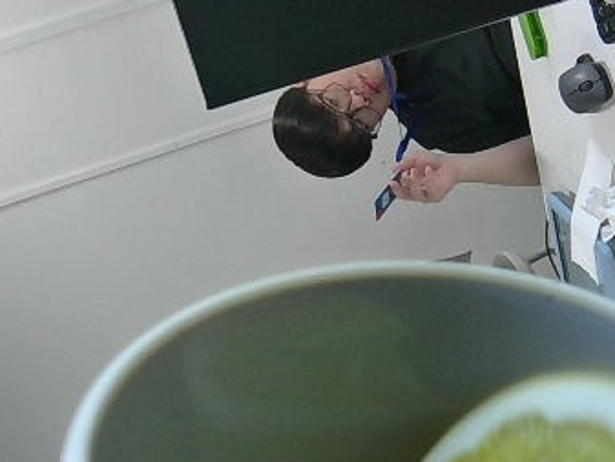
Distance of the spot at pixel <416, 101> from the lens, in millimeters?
1597
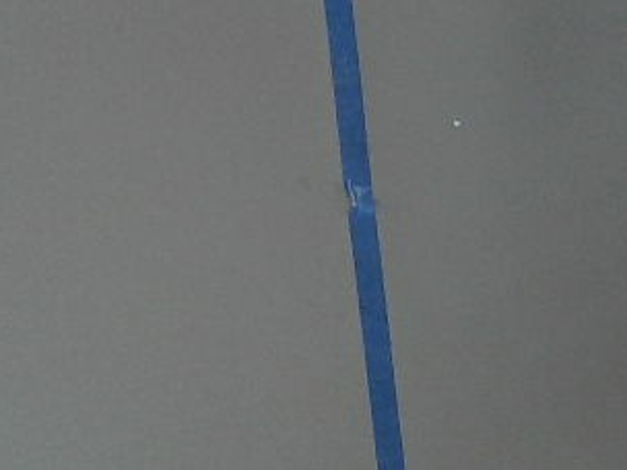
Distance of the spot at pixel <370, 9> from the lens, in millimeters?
347
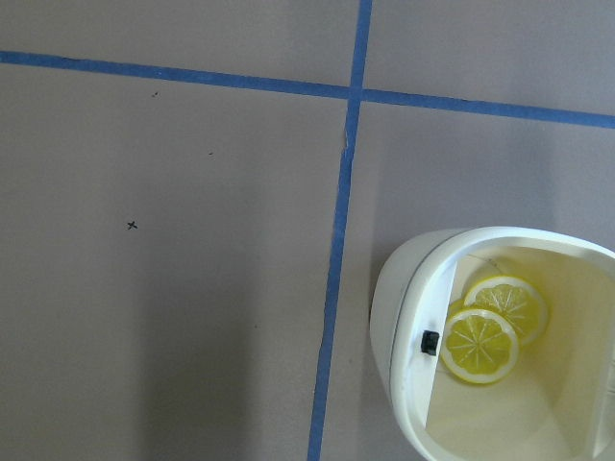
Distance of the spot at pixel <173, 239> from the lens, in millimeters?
360
